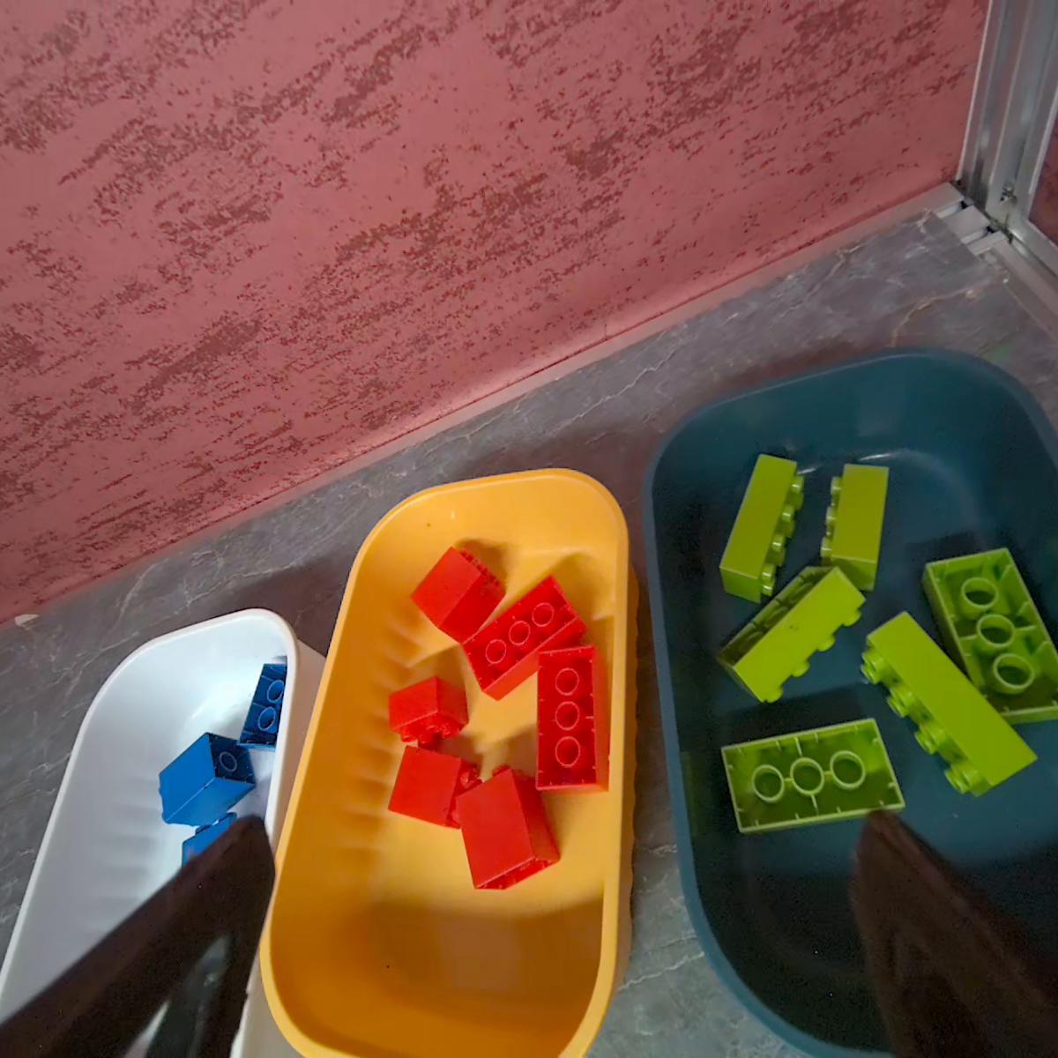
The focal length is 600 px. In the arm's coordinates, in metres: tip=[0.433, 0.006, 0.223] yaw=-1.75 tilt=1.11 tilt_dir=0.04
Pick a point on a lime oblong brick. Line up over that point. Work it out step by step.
Lime oblong brick: pixel (814, 607)
Where the gripper would land: (716, 902)
Error right in the image ≈ 0.056 m
Error up in the image ≈ 0.104 m
Image right, in the arm's axes = (cos(yaw), sin(yaw)) = (cos(-1.75), sin(-1.75)) = (-0.178, -0.984)
Image up, in the arm's axes = (-sin(yaw), cos(yaw)) = (0.984, -0.178)
Move = error right × image right + error up × image up = 0.056 × (-0.178, -0.984) + 0.104 × (0.984, -0.178) = (0.092, -0.074) m
New position = tip + move = (0.433, 0.006) + (0.092, -0.074) = (0.525, -0.068) m
Length of the move = √(0.092² + (-0.074)²) = 0.118 m
Lined up before the move (within 0.02 m)? 0.118 ≥ 0.02, so no
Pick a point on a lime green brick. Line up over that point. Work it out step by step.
Lime green brick: pixel (772, 497)
Where the gripper would land: (716, 902)
Error right in the image ≈ 0.050 m
Error up in the image ≈ 0.162 m
Image right, in the arm's axes = (cos(yaw), sin(yaw)) = (cos(-1.75), sin(-1.75)) = (-0.178, -0.984)
Image up, in the arm's axes = (-sin(yaw), cos(yaw)) = (0.984, -0.178)
Move = error right × image right + error up × image up = 0.050 × (-0.178, -0.984) + 0.162 × (0.984, -0.178) = (0.151, -0.078) m
New position = tip + move = (0.433, 0.006) + (0.151, -0.078) = (0.584, -0.072) m
Length of the move = √(0.151² + (-0.078)²) = 0.170 m
Lined up before the move (within 0.02 m)? 0.170 ≥ 0.02, so no
